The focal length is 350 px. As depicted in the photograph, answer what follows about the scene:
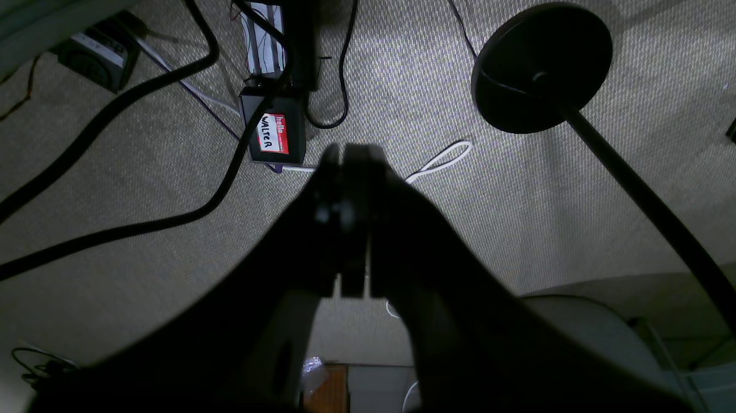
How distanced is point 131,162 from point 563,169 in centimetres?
91.0

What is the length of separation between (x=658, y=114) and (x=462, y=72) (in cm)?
38.8

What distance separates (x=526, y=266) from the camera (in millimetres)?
968

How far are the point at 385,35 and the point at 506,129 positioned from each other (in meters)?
0.286

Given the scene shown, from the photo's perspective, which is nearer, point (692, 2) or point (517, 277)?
point (692, 2)

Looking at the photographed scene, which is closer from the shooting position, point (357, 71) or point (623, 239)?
point (357, 71)

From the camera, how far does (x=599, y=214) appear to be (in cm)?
83.8

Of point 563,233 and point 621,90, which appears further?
point 563,233

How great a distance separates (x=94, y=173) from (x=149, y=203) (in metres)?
0.123

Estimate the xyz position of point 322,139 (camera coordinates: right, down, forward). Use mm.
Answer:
(-91, -134, 693)

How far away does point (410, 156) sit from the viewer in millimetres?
727

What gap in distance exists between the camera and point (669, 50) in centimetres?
58.2

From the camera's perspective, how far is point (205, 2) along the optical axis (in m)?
0.527

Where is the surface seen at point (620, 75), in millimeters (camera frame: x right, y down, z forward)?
(437, -227, 610)

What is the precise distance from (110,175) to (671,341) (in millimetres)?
1806

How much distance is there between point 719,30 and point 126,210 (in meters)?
1.197

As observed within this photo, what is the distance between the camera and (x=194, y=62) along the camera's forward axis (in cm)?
58.9

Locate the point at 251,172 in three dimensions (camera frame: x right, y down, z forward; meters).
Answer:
(-0.246, -0.072, 0.728)

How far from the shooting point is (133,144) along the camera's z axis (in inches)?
27.21

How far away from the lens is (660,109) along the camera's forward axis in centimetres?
65.4

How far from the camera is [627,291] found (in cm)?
104.9
